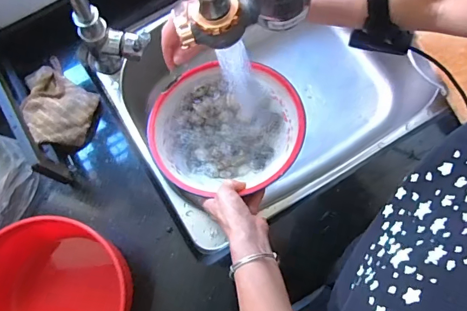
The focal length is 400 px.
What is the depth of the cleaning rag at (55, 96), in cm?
61.9
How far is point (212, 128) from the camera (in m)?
0.57
